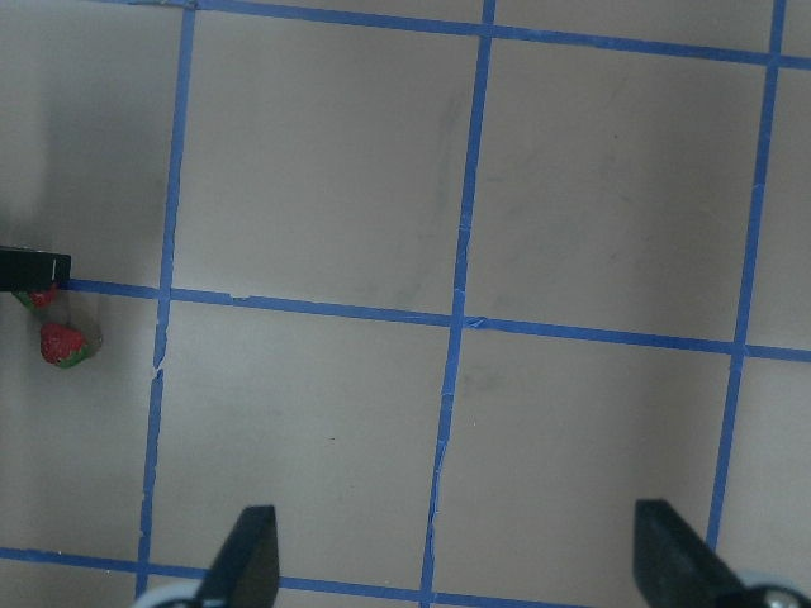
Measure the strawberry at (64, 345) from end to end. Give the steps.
Physical span ≈ 3.3 cm
Edges: (64, 326), (64, 367)
Span in pixels = 367 - 326 = 41 px
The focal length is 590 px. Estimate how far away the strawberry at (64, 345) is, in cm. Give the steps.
Distance from the camera = focal length * physical span / span in pixels = 590 * 3.3 / 41 = 47.5 cm
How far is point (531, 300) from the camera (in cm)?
48.6
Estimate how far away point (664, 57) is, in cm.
47.2
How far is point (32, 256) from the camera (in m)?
0.397
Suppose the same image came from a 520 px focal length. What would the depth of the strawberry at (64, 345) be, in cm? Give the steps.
Distance from the camera = focal length * physical span / span in pixels = 520 * 3.3 / 41 = 41.9 cm
